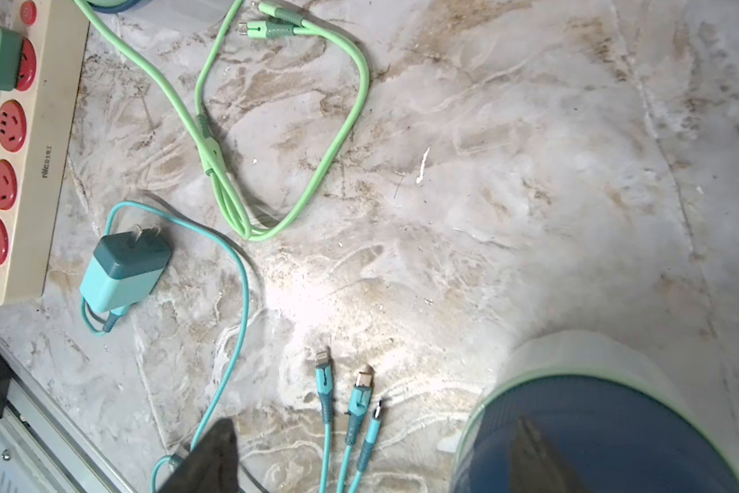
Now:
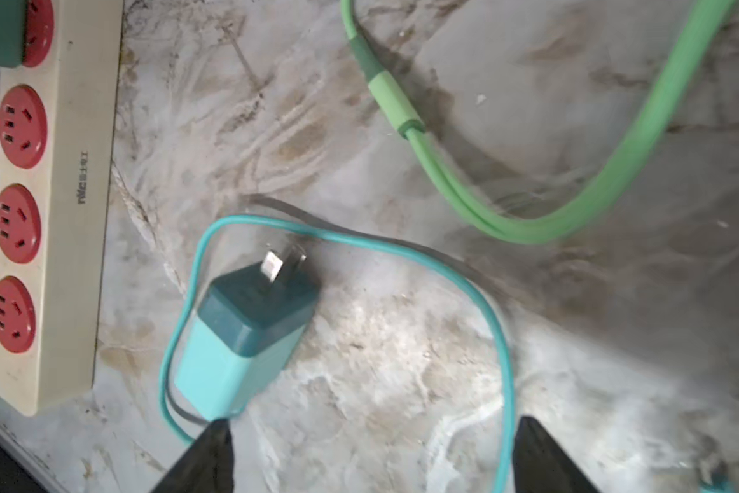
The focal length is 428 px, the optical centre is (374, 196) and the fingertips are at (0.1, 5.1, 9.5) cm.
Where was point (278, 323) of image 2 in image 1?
[138, 263]
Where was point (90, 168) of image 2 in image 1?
[52, 156]
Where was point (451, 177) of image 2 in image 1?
[234, 199]
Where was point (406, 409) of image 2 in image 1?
[208, 323]
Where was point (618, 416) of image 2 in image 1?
[295, 333]
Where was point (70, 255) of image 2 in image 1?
[34, 208]
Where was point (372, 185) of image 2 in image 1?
[204, 196]
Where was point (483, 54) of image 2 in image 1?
[257, 138]
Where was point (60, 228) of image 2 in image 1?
[29, 190]
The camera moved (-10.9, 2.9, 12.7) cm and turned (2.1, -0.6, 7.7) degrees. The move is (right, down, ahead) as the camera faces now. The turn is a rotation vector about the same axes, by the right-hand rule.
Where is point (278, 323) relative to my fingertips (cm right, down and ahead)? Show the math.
Same point in image 1: (138, 263)
Lens distortion: small
Corrected for the turn = (138, 263) rotated by (-2.1, 0.6, -7.7) degrees = (154, 310)
Parallax in x = 154 − 278 = -124 px
Pixels from centre = 154 − 374 = -220 px
Depth = (focal length × move right − pixels from centre × move ahead) ÷ parallax = (428 × (-10.9) − (-220) × 12.7) ÷ (-124) = (-4665.2 − (-2794)) ÷ (-124) = -1871.2 ÷ (-124) = 15.1 cm
Right of the camera ≈ -3.4 cm
Down from the camera ≈ 4.2 cm
Offset = (right, down, depth) − fingertips = (-3.4, 4.2, 15.1) − (0.1, 5.1, 9.5) = (-3.5, -0.9, 5.6) cm
Would closing now pinch that exact spot? no
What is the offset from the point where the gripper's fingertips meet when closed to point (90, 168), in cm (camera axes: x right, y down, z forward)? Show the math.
Same point in image 1: (52, 156)
Lens distortion: small
Corrected for the turn = (52, 156) rotated by (-2.1, 0.6, -7.7) degrees = (58, 215)
Parallax in y = 215 − 168 = 47 px
Pixels from centre = 215 − 196 = 19 px
Depth = (focal length × move down − pixels from centre × move ahead) ÷ parallax = (428 × 2.9 − 19 × 12.7) ÷ 47 = (1241.2 − 241.3) ÷ 47 = 999.9 ÷ 47 = 21.3 cm
Right of the camera = (x − centre x) × depth ÷ focal length = (90 − 374) × 21.3 ÷ 428 = -14.1 cm
Down from the camera = (y − centre y) × depth ÷ focal length = (168 − 196) × 21.3 ÷ 428 = -1.4 cm
Offset = (right, down, depth) − fingertips = (-14.1, -1.4, 21.3) − (0.1, 5.1, 9.5) = (-14.2, -6.5, 11.8) cm
Would closing now pinch that exact spot? no
